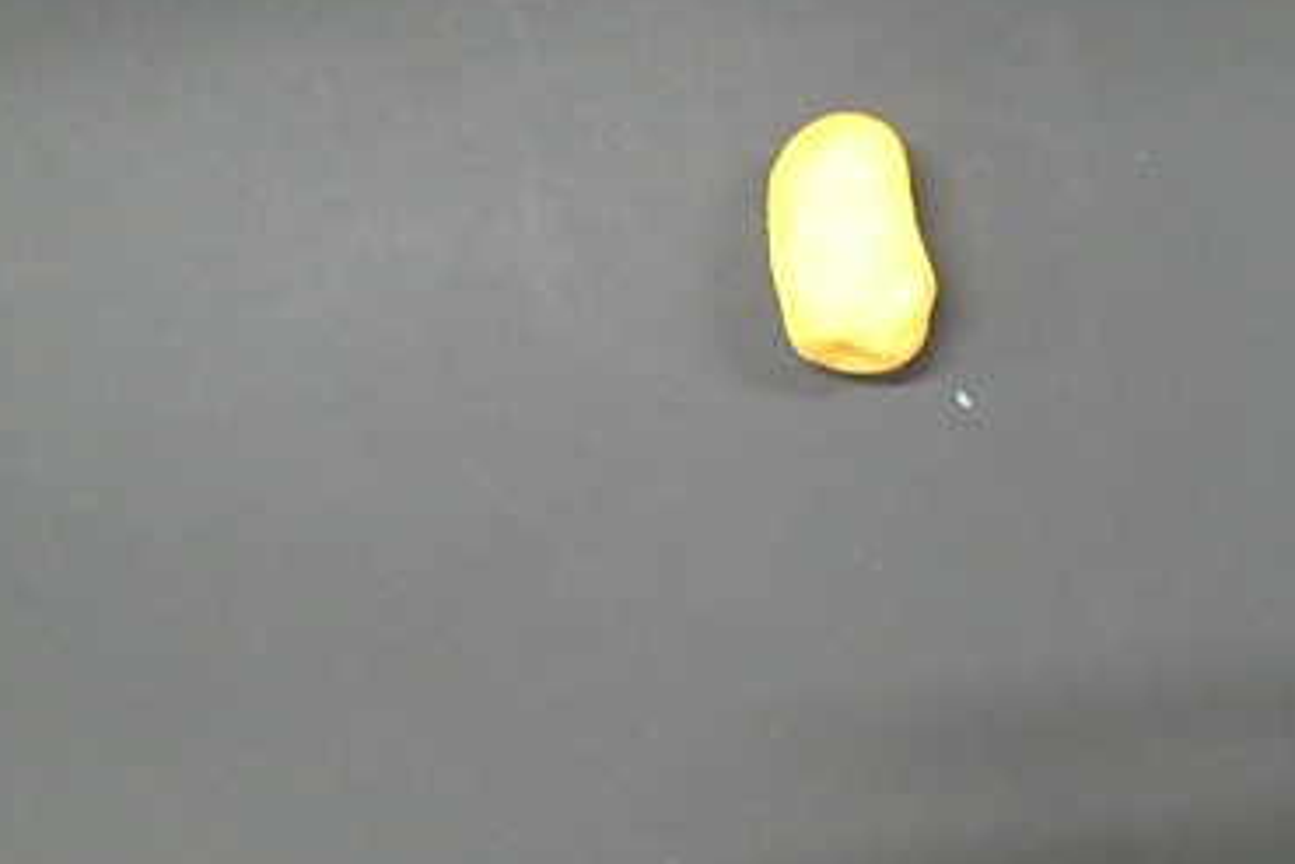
width check, the potato vs 4 in: is it wider
Options: No | Yes
Answer: No
Quick question, how long is the potato?
Options: 0.4 in | 1.7 in | 0.8 in | 3.6 in
Answer: 3.6 in
How far away does the potato sit from the point where this was shot?
Options: 4.2 in | 8.9 in | 18.9 in
Answer: 18.9 in
